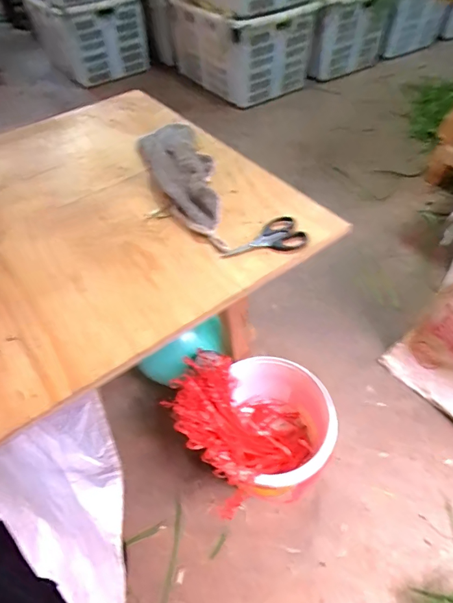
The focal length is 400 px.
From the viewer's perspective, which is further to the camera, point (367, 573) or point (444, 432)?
point (444, 432)

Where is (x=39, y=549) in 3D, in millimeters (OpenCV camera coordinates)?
(-217, 287, 464)

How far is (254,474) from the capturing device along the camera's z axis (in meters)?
0.670

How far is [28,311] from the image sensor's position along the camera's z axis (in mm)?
470

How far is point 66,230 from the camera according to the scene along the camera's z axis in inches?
23.06

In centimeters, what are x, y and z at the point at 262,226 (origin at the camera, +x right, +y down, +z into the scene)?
(5.1, -10.5, 56.2)

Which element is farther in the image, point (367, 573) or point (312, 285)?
point (312, 285)

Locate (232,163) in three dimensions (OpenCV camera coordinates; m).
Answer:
(0.011, -0.247, 0.716)

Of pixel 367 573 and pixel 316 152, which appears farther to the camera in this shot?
pixel 316 152

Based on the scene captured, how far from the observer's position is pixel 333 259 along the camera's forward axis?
3.990ft

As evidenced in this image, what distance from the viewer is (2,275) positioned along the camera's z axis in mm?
523

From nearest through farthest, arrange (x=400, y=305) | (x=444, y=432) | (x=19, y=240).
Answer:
(x=19, y=240) < (x=444, y=432) < (x=400, y=305)

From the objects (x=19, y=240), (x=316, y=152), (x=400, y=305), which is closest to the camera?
(x=19, y=240)

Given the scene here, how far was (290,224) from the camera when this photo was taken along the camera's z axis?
1.857 feet

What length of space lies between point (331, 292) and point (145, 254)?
2.764ft

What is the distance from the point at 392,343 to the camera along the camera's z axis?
103.0cm

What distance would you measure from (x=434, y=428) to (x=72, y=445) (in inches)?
32.20

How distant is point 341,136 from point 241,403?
1334mm

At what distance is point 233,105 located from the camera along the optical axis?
2.106 m

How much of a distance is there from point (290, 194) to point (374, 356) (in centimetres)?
61.2

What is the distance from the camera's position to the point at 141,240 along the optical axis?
1.816 feet

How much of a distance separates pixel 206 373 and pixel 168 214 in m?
0.302

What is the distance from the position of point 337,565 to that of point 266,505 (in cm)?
16.0
